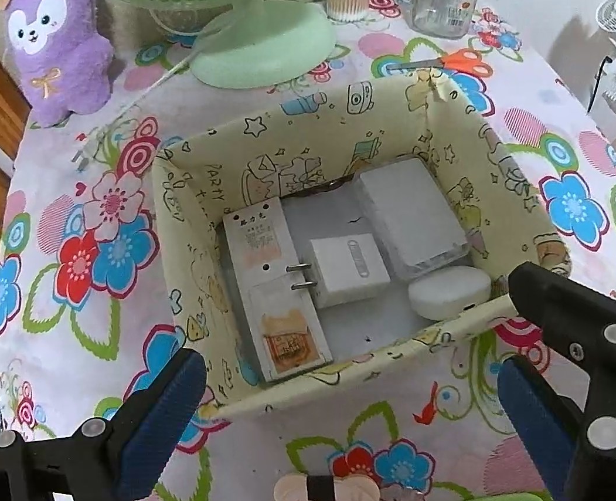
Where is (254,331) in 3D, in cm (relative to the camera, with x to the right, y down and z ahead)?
(-3.4, 5.0, 22.1)

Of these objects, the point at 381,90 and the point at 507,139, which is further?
the point at 507,139

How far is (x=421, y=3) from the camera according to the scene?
336 mm

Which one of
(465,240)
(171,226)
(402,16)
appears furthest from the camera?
(402,16)

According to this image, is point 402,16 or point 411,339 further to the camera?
point 402,16

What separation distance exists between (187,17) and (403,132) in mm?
365

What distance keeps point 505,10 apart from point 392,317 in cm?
62.3

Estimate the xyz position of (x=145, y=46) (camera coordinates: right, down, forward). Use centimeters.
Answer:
(-23.6, -28.1, 40.8)

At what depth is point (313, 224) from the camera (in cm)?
26.9

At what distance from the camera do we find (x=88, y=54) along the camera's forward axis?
12.07 inches

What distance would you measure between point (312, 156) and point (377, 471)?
0.217 meters

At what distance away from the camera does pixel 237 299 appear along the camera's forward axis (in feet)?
0.784

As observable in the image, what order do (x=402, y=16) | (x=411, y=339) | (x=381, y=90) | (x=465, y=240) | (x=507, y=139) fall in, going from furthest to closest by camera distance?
(x=402, y=16)
(x=507, y=139)
(x=465, y=240)
(x=381, y=90)
(x=411, y=339)

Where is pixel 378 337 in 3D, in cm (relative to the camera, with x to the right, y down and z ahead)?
(4.7, 5.9, 23.3)

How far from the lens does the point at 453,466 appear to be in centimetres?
19.9

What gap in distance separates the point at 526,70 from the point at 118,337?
0.520 meters

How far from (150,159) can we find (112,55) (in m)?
0.168

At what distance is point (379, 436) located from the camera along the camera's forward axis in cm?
21.4

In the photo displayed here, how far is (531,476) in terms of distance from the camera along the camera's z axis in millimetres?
187

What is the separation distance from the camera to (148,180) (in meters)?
0.310

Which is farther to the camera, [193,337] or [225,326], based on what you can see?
[225,326]

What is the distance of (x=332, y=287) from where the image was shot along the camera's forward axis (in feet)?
0.700

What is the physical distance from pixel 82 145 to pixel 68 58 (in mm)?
105
